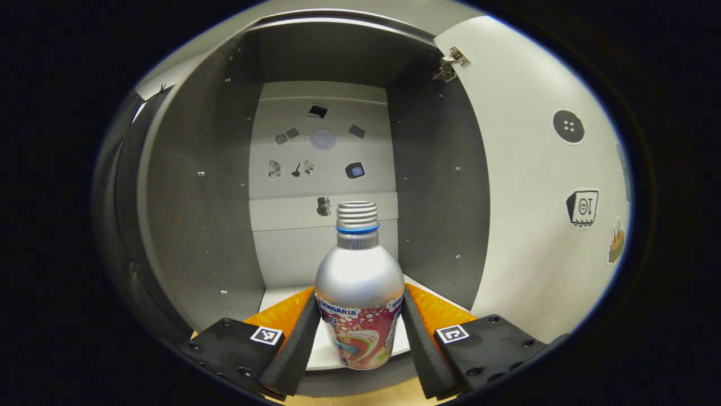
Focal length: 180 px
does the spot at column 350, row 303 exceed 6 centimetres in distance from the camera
yes
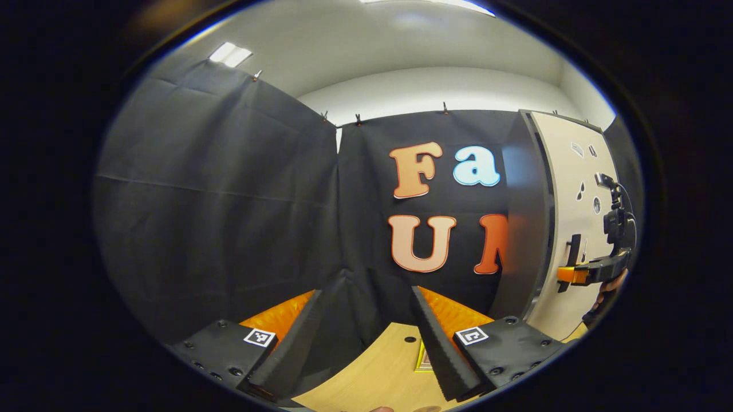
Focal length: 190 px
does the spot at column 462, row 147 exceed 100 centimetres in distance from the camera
no
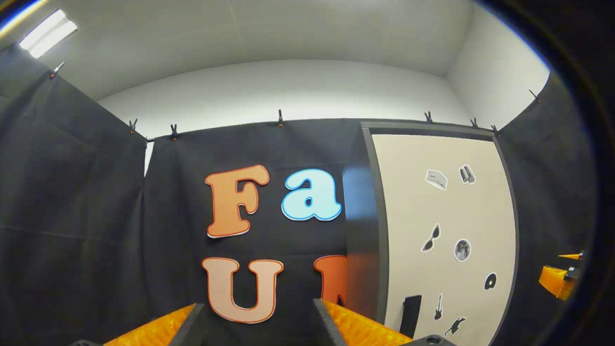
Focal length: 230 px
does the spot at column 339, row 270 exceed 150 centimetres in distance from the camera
no
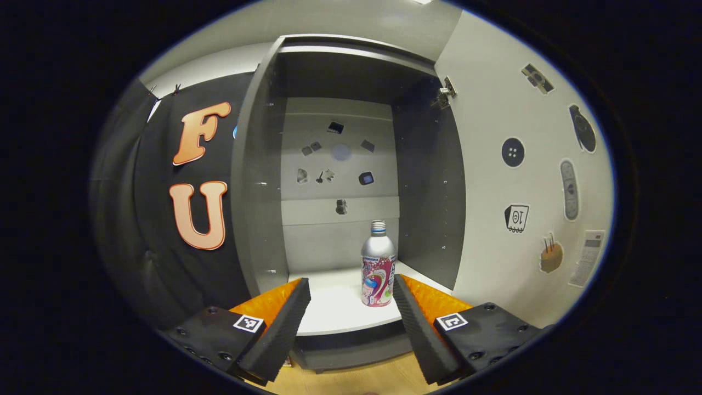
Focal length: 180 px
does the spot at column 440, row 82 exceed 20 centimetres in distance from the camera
yes
